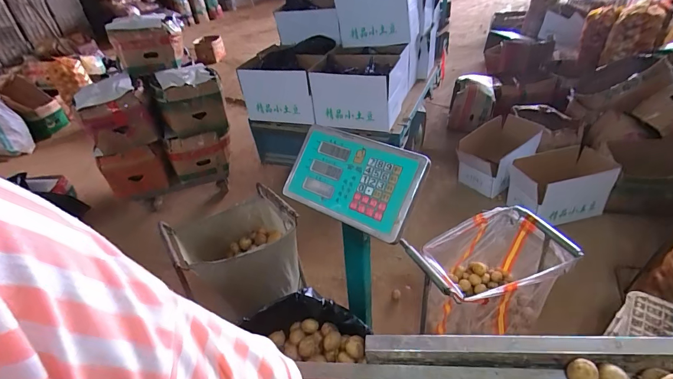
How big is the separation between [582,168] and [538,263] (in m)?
1.069

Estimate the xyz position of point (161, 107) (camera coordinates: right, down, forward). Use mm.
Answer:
(-909, -428, 1810)

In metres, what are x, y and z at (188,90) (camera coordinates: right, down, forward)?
(-0.757, -0.504, 1.777)

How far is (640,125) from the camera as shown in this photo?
1771 millimetres

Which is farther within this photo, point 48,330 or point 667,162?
point 667,162

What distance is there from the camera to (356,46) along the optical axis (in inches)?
80.09

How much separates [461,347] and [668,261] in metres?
1.330

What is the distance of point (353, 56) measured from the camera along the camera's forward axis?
170.4 cm

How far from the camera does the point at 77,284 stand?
0.153m

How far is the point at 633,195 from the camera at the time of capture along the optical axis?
5.453ft

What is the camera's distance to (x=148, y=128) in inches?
71.26

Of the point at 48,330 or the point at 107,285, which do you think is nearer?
the point at 48,330

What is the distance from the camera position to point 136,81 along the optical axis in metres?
1.831

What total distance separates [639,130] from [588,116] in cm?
28.0

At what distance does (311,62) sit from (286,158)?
1.801 ft

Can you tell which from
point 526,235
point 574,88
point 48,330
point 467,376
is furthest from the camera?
point 574,88

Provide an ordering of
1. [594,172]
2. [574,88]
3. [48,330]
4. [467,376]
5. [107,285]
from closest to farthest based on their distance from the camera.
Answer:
1. [48,330]
2. [107,285]
3. [467,376]
4. [594,172]
5. [574,88]

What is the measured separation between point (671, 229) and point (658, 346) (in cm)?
148.8

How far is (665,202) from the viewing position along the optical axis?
156.6cm

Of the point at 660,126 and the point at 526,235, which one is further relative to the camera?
the point at 660,126

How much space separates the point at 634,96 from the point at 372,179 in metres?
2.015

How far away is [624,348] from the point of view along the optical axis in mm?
464

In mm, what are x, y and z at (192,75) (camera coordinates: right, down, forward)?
(-763, -603, 1850)
